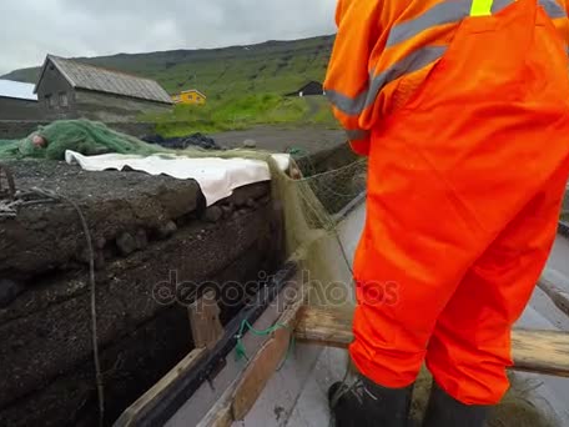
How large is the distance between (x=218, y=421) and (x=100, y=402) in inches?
23.1

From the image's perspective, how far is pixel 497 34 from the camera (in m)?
0.94

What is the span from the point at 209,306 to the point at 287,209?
4.39 feet

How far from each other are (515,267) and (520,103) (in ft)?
1.66

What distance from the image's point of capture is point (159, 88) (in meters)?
28.8

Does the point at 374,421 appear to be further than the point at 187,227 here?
No

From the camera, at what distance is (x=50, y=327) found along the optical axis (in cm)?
117

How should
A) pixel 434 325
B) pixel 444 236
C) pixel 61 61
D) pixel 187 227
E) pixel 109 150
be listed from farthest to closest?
pixel 61 61 → pixel 109 150 → pixel 187 227 → pixel 434 325 → pixel 444 236

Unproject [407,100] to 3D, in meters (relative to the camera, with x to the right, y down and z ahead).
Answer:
(0.36, -0.33, 1.03)

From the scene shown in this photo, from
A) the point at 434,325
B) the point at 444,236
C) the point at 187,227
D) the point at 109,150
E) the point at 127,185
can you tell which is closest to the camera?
the point at 444,236

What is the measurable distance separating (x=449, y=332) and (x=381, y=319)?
11.0 inches

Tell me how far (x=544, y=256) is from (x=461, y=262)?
13.3 inches

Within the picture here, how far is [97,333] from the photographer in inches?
53.4

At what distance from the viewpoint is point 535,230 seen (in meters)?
1.09

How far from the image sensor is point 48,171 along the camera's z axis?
6.43 feet

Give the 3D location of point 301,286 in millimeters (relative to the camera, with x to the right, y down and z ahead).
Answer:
(104, 453, 2162)

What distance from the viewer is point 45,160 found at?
2.53 meters

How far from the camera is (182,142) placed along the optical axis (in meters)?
4.21

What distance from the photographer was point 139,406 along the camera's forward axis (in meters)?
1.13

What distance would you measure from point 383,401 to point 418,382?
0.66m

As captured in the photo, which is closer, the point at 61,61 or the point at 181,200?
the point at 181,200

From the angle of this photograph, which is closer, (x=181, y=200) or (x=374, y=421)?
(x=374, y=421)

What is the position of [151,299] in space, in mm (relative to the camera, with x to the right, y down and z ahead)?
(-628, 404, 1626)
